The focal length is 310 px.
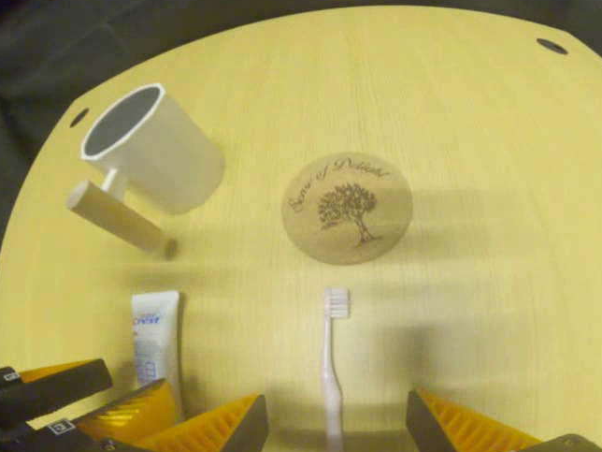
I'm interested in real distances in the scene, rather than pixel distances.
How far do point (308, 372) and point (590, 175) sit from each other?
296 mm

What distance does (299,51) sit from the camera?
0.319m

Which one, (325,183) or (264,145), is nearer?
(325,183)

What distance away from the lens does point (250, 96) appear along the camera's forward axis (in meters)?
0.300

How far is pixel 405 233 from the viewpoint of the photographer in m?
0.197

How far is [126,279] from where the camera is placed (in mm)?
253

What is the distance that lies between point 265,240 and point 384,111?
6.47 inches

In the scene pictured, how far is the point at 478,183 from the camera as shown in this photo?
0.195m

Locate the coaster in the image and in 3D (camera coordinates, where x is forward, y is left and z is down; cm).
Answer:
(347, 207), at (21.6, -3.3, -1.6)

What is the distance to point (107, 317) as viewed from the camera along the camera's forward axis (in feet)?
0.797

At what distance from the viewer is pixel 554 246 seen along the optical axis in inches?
6.26

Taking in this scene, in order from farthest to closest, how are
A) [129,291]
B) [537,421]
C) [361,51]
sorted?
[361,51], [129,291], [537,421]

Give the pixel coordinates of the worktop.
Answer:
[535, 226]

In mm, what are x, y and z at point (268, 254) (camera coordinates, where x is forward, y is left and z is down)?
(221, 24, 23)

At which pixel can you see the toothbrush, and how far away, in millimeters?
[332,395], 162 millimeters

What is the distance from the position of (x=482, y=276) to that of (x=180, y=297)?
230 millimetres

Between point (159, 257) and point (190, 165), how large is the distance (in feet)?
0.321

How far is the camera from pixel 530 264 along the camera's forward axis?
161 millimetres

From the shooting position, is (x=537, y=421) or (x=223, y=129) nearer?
(x=537, y=421)

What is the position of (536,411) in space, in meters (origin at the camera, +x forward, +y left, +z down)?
(0.116, -0.156, 0.137)
